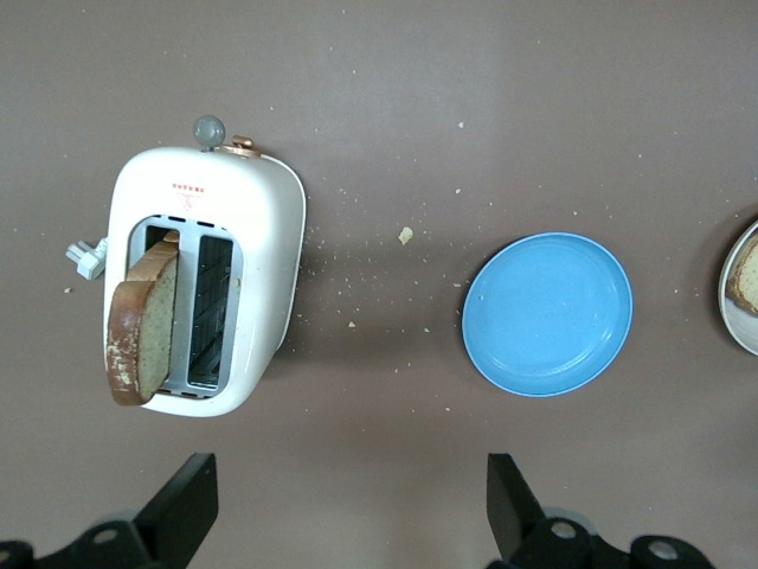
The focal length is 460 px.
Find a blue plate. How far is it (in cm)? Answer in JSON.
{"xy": [548, 305], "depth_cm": 54.2}
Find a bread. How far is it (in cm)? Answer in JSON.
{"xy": [140, 319], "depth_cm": 29.6}
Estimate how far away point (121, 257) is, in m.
0.351
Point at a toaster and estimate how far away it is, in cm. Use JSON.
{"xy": [232, 202], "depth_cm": 34.4}
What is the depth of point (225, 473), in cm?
59.1
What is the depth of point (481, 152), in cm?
49.8
